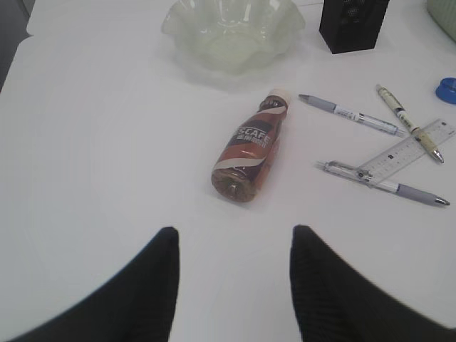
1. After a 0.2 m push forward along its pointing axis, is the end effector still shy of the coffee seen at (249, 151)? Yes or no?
yes
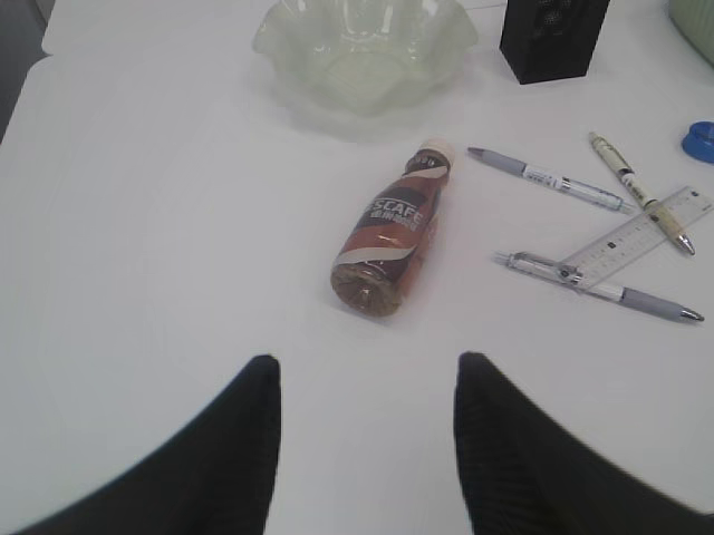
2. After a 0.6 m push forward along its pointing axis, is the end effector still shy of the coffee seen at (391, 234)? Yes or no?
no
